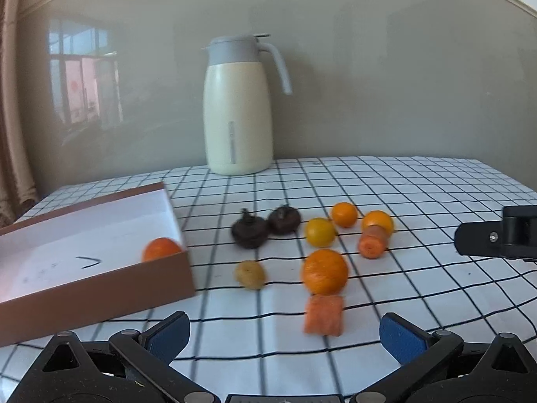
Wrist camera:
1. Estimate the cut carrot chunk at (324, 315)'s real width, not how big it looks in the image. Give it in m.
about 0.026 meters
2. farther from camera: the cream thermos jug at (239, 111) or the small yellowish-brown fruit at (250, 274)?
the cream thermos jug
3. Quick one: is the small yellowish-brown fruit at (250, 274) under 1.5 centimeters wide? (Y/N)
N
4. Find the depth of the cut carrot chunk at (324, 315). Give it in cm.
about 19.8 centimeters
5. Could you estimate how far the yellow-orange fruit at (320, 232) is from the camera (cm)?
about 29.6 centimeters
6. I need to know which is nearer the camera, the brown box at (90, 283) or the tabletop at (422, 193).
the brown box
